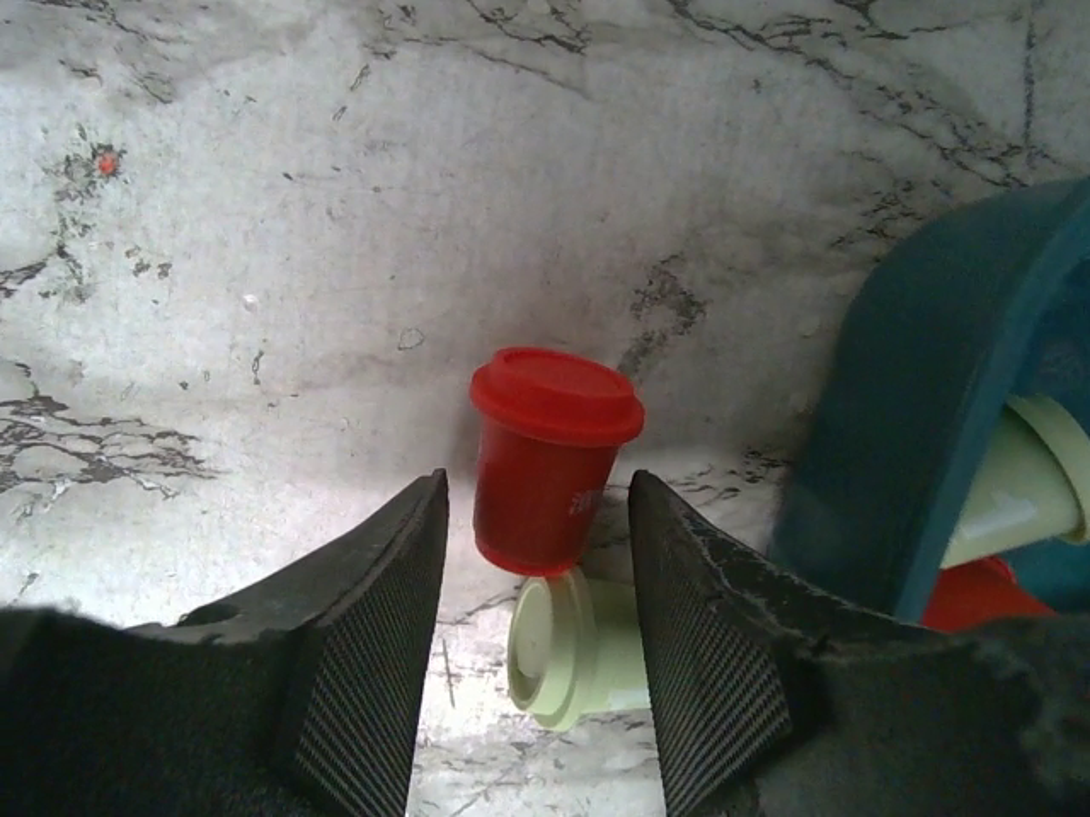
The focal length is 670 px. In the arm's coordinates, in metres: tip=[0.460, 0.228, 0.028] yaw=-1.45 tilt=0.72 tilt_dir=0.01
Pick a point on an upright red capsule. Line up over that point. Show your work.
Upright red capsule: at (549, 462)
Where the gripper would land: (523, 493)
Offset right in the picture ≈ 0.004 m
Offset up in the picture ≈ 0.012 m
Picture right, in the arm's axes = (cos(yaw), sin(yaw)) = (cos(-1.45), sin(-1.45)) = (0.121, -0.993)
Picture up, in the arm's axes = (-sin(yaw), cos(yaw)) = (0.993, 0.121)
Move = offset right * picture right + offset up * picture up = 0.004 * (0.121, -0.993) + 0.012 * (0.993, 0.121) = (0.012, -0.003) m
Goal = tip + move = (0.460, 0.228) + (0.012, -0.003) = (0.472, 0.225) m
Length of the move = sqrt(0.012^2 + (-0.003)^2) = 0.012 m
Lined up before moving (within 0.02 m)? 0.012 < 0.02, so yes
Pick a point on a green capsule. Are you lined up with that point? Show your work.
Green capsule: at (571, 654)
Where the gripper would land: (523, 493)
Offset right in the picture ≈ 0.009 m
Offset up in the picture ≈ -0.030 m
Picture right, in the arm's axes = (cos(yaw), sin(yaw)) = (cos(-1.45), sin(-1.45)) = (0.121, -0.993)
Picture up, in the arm's axes = (-sin(yaw), cos(yaw)) = (0.993, 0.121)
Move = offset right * picture right + offset up * picture up = 0.009 * (0.121, -0.993) + (-0.030) * (0.993, 0.121) = (-0.029, -0.013) m
Goal = tip + move = (0.460, 0.228) + (-0.029, -0.013) = (0.431, 0.215) m
Length of the move = sqrt((-0.029)^2 + (-0.013)^2) = 0.032 m
Lined up (within 0.02 m)? 0.032 >= 0.02, so no
